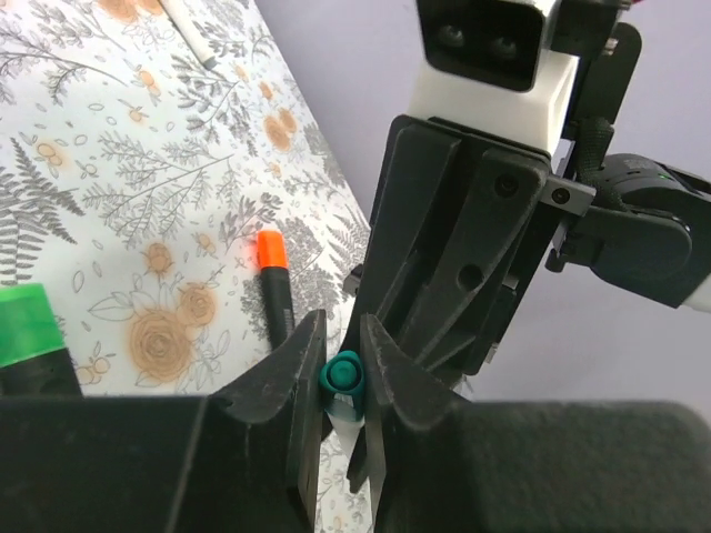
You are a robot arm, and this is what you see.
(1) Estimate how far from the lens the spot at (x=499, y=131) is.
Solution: 15.5 centimetres
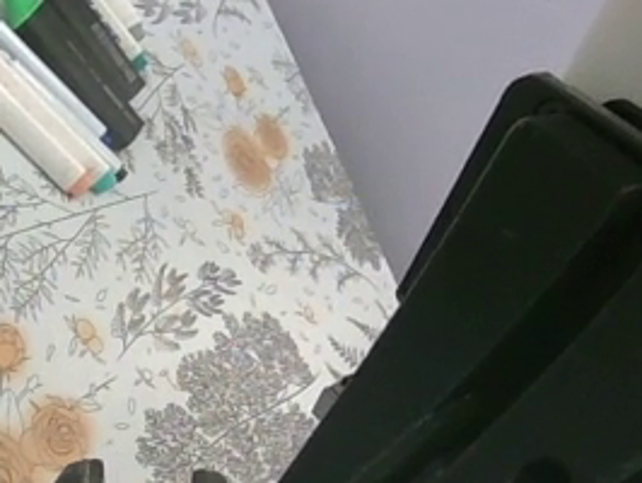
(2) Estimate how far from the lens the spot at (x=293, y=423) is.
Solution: 47.8 centimetres
